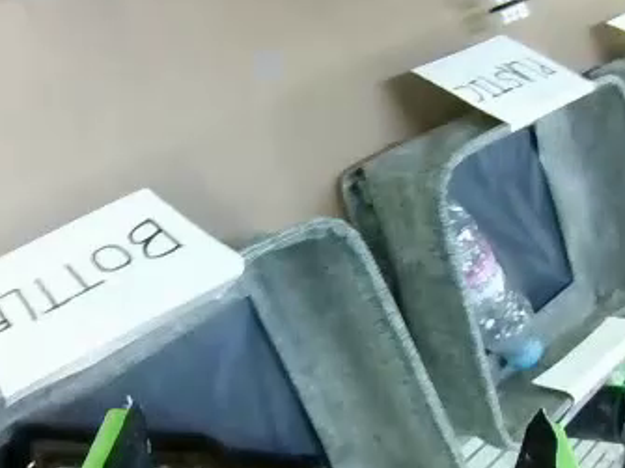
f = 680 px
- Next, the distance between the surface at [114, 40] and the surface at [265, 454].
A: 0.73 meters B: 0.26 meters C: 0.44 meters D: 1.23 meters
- B
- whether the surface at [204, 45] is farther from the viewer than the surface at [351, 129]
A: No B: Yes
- A
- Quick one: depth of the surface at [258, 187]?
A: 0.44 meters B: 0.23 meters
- A
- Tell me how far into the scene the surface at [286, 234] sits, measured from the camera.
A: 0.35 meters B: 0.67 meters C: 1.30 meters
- A
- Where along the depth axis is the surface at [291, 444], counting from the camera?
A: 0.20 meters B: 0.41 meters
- B
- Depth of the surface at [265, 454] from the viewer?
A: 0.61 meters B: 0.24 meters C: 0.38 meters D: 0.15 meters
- C
